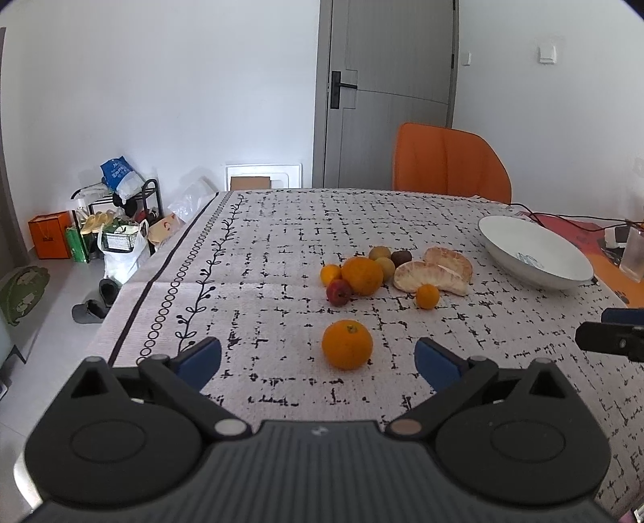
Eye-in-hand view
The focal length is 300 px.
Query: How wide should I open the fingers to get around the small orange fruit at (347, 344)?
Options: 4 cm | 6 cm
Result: 4 cm
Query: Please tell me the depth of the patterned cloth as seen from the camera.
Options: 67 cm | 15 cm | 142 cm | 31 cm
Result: 31 cm
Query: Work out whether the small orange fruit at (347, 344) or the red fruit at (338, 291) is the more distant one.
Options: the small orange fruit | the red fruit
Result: the red fruit
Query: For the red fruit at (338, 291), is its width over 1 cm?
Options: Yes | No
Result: Yes
